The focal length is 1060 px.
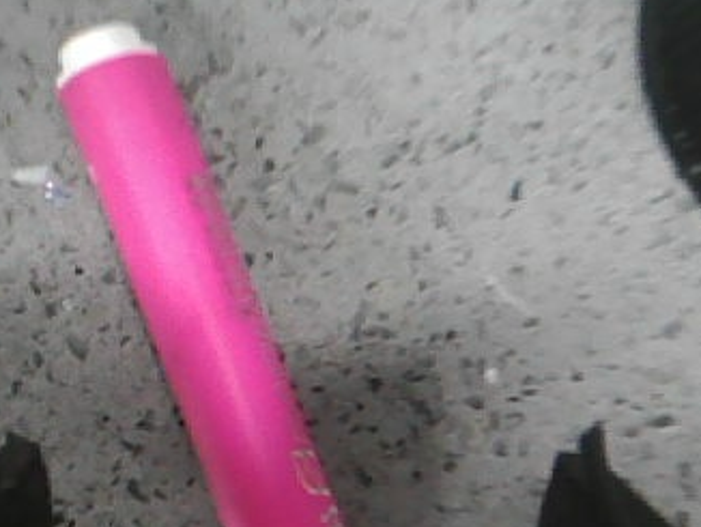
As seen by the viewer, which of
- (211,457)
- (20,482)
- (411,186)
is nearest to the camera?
(20,482)

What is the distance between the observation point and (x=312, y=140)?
6.26 inches

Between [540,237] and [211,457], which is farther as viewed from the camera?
[540,237]

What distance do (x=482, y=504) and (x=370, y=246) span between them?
4.1 cm

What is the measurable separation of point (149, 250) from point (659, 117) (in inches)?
3.34

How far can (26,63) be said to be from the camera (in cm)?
15.1

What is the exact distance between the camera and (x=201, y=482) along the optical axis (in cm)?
15.0

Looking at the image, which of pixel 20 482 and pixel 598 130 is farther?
pixel 598 130

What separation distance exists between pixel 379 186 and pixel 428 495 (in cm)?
4.6

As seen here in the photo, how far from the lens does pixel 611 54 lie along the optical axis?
0.171 m

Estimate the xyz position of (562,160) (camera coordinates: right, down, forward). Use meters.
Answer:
(0.033, -0.016, 0.168)

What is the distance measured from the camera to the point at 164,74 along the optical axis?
0.469 ft

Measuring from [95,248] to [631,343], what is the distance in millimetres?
83

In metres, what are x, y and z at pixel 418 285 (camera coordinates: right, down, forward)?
(0.010, 0.003, 0.160)

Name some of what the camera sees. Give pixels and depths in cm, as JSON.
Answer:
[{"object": "pen", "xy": [231, 396], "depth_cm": 13.9}]

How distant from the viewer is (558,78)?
169 mm

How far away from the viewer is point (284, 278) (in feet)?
0.512

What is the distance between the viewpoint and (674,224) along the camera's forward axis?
17.0cm
